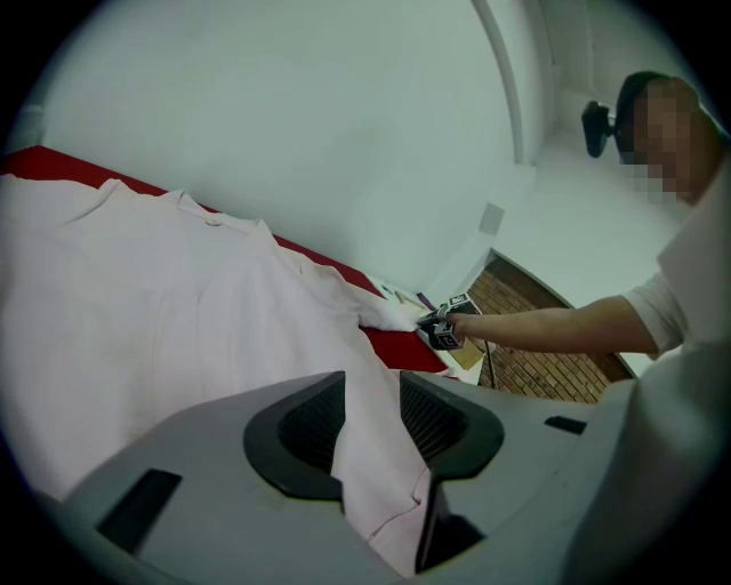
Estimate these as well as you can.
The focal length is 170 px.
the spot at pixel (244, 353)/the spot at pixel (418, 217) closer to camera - the spot at pixel (244, 353)
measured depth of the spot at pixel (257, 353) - 141 mm
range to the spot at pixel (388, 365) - 304 mm
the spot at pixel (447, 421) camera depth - 56 mm
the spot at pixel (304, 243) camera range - 541 mm
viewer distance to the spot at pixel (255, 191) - 367 mm
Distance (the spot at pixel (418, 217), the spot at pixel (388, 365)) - 690 mm
